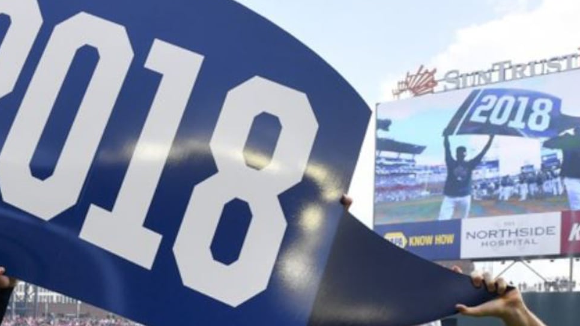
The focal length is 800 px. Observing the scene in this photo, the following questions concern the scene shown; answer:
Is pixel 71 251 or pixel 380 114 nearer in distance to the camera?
pixel 71 251

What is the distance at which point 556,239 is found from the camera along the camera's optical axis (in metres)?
48.2

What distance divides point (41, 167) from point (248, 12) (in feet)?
3.60

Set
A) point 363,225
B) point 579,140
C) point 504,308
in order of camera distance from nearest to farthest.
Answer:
point 504,308 → point 363,225 → point 579,140

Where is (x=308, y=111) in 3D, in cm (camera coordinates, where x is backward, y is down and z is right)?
(-339, -21, 8)

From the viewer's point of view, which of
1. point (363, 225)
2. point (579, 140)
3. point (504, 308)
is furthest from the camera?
point (579, 140)

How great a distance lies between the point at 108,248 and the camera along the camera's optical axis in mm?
3169

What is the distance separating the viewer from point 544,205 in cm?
4873

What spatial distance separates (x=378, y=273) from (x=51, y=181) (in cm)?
138

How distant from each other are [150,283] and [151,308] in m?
0.10

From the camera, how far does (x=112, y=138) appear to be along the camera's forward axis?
331 cm

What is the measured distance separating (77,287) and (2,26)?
1175 mm

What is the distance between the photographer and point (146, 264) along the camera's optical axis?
10.3 feet

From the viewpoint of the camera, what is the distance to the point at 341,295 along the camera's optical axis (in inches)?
123

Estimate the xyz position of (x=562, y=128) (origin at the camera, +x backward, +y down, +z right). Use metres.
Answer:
(-49.38, -1.98, 16.03)

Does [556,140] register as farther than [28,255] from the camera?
Yes

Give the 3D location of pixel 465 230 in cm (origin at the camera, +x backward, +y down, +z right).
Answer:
(-5101, 425, 1085)

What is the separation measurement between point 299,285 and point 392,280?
0.36 metres

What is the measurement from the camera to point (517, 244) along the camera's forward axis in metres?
49.5

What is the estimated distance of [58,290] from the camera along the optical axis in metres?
3.13

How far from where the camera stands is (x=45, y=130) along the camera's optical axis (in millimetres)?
3282

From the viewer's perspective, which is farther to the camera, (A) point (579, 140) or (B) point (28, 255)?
(A) point (579, 140)

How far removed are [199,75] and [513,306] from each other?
5.12 feet
